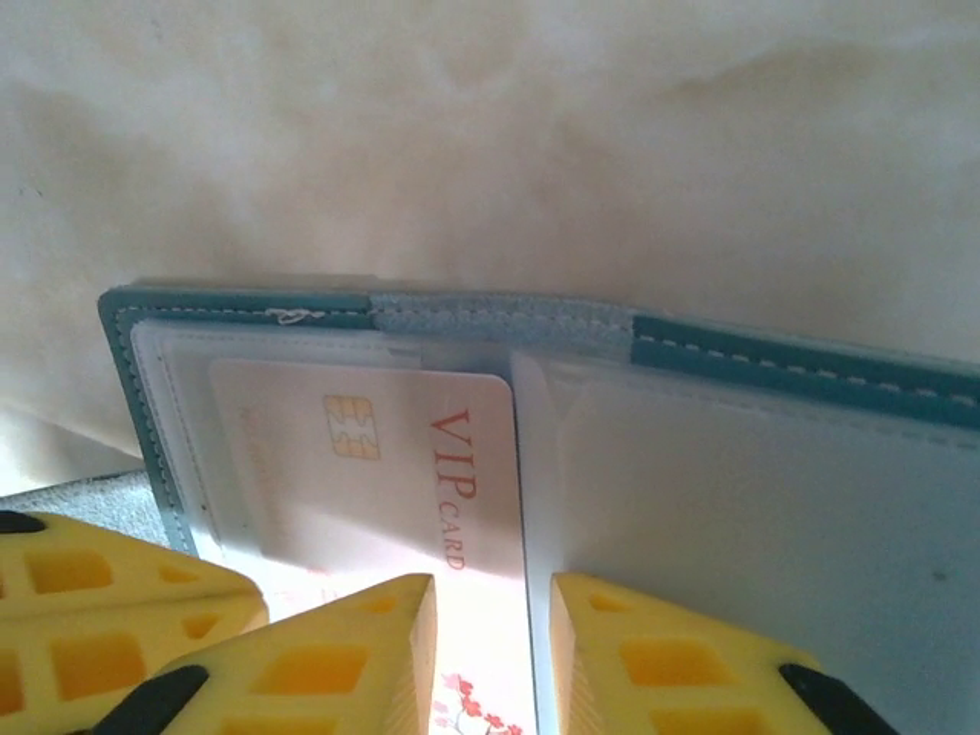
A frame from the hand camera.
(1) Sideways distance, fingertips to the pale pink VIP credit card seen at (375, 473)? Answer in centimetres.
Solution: For the pale pink VIP credit card seen at (375, 473): 2.0 centimetres left.
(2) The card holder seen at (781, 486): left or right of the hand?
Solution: It's right for the card holder seen at (781, 486).
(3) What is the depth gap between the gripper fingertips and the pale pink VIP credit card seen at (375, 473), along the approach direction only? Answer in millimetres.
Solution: 15 millimetres.
